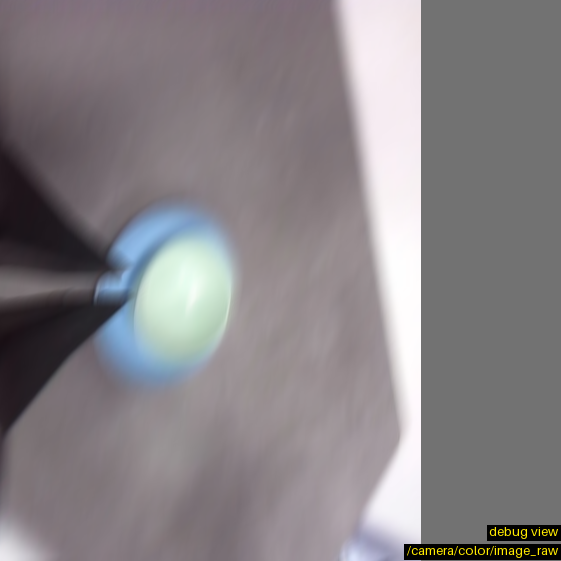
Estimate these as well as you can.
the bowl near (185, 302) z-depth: 50.8 cm.
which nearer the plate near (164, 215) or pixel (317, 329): The plate near (164, 215).
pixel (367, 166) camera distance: 80.8 cm.
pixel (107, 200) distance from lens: 42.2 cm.
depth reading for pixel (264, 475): 67.5 cm.
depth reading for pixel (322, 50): 66.6 cm.
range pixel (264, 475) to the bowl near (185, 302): 36.3 cm.
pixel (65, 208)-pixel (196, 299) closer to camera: Pixel (65, 208).
